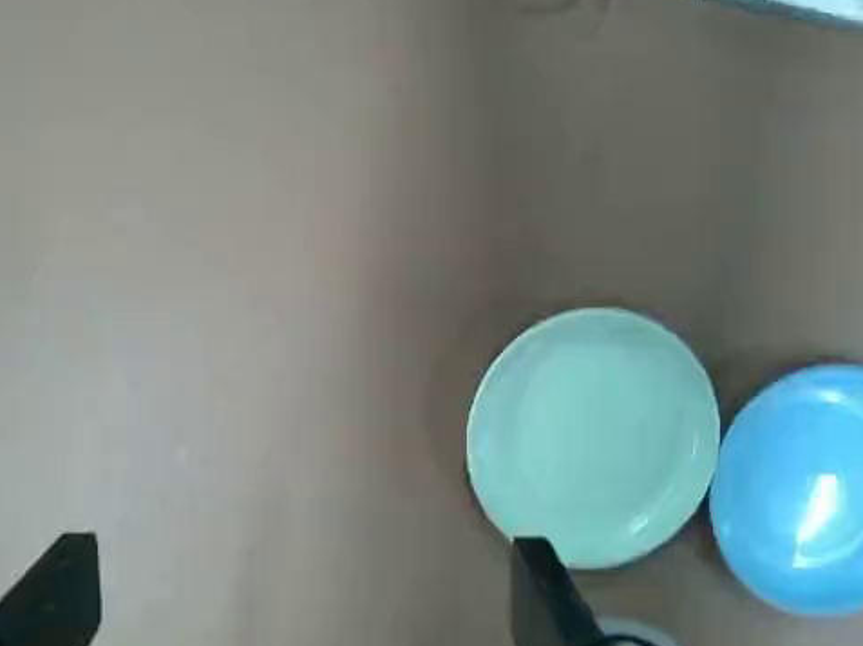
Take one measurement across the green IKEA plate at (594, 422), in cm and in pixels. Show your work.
Actual size ≈ 19.6 cm
Opposite edges: (481, 382), (707, 488)
Size in pixels = √((707 − 481)² + (488 − 382)²) = 250 px
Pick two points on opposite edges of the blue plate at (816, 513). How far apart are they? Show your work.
Actual size ≈ 19.3 cm
Opposite edges: (816, 368), (816, 614)
Size in pixels = 614 − 368 = 246 px
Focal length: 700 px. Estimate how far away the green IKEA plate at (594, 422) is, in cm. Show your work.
Depth = focal length × actual size / size in pixels = 700 × 19.6 / 250 = 54.9 cm
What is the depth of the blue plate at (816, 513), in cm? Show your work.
Depth = focal length × actual size / size in pixels = 700 × 19.3 / 246 = 54.9 cm
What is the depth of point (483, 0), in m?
0.546
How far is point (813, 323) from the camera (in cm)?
57.0
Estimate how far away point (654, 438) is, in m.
0.550
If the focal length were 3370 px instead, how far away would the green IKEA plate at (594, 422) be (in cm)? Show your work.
Depth = focal length × actual size / size in pixels = 3370 × 19.6 / 250 = 264.2 cm
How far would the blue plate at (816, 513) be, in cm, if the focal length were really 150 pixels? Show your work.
Depth = focal length × actual size / size in pixels = 150 × 19.3 / 246 = 11.8 cm
